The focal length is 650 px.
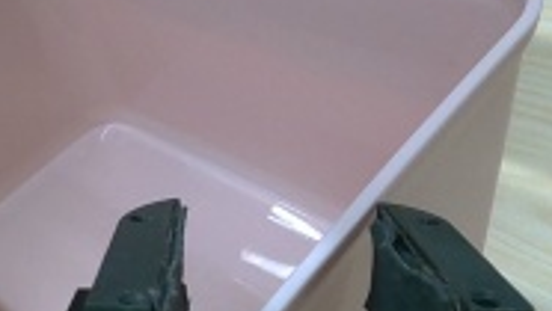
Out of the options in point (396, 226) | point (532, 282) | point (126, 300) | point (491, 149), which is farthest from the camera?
point (532, 282)

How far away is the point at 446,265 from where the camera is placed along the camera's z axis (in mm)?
79

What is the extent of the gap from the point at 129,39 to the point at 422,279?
225 millimetres

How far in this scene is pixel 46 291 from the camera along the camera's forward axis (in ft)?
0.85

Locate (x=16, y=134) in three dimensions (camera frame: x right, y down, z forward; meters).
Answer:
(-0.121, -0.010, 0.294)

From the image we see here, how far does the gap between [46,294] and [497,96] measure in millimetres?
202

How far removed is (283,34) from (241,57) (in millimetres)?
27

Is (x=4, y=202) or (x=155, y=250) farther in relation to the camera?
(x=4, y=202)

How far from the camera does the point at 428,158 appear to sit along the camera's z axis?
102 millimetres

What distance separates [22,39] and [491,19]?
0.660 ft

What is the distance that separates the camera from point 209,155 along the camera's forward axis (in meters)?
0.30

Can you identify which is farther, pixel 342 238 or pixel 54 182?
pixel 54 182

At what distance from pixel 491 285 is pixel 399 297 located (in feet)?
0.04

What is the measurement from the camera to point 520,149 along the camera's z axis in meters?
0.28

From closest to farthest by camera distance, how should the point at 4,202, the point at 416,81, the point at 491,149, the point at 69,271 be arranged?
the point at 491,149 < the point at 416,81 < the point at 69,271 < the point at 4,202

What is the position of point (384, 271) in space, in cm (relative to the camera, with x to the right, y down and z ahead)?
(1.5, 1.6, 8.9)

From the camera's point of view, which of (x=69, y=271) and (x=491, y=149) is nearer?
(x=491, y=149)

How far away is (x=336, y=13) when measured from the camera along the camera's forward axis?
194mm

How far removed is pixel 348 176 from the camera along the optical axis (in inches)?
9.57

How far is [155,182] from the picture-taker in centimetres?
29.5

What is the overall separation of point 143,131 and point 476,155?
21.2 cm

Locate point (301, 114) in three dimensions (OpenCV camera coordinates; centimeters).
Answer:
(0.9, -1.5, 23.6)

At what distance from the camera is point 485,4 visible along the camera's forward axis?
0.16 metres
